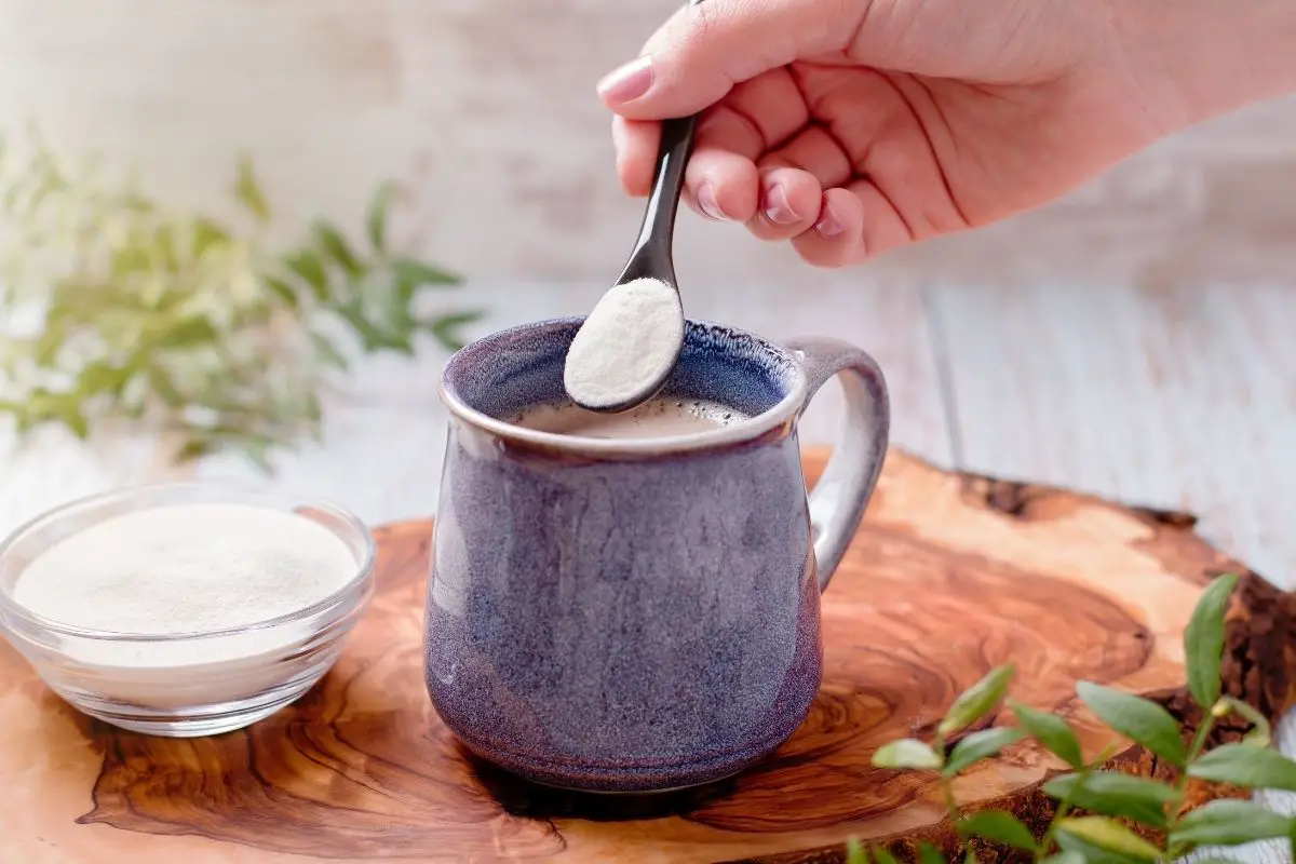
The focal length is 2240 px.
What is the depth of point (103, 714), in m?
0.52
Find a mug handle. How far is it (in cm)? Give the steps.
Position in the image: (849, 447)
Endpoints: (825, 586), (849, 343)
Size in the image = √((849 − 825)² + (586 − 343)²) = 244 px
Actual size ≈ 6.0 cm
Depth = focal length × actual size / size in the image = 2240 × 6.0 / 244 = 55.1 cm
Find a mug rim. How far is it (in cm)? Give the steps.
Position in the image: (631, 444)
Endpoints: (442, 403), (799, 408)
Size in the image = √((799 − 442)² + (408 − 403)²) = 357 px
Actual size ≈ 7.5 cm
Depth = focal length × actual size / size in the image = 2240 × 7.5 / 357 = 47.1 cm
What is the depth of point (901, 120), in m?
0.68
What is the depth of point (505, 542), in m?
0.48
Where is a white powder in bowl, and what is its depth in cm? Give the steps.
Position in the image: (184, 597)
Endpoints: (21, 605), (355, 574)
Size in the image = √((355 − 21)² + (605 − 574)²) = 335 px
Actual size ≈ 8.0 cm
Depth = focal length × actual size / size in the image = 2240 × 8.0 / 335 = 53.5 cm
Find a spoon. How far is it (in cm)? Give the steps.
Position in the image: (636, 299)
Endpoints: (605, 413), (699, 0)
Size in the image = √((699 − 605)² + (413 − 0)²) = 424 px
Actual size ≈ 9.8 cm
Depth = focal length × actual size / size in the image = 2240 × 9.8 / 424 = 51.8 cm
